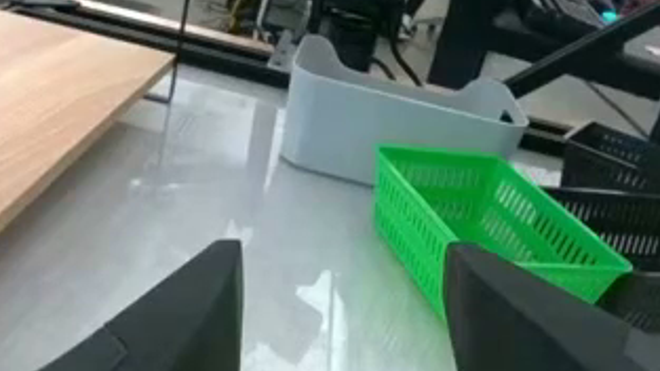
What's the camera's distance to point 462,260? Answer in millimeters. 100
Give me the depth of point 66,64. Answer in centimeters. 52.5
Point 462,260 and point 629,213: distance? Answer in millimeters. 510
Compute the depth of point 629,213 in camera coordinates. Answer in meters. 0.561
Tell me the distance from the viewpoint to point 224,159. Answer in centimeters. 55.5
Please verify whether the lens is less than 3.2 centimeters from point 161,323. no
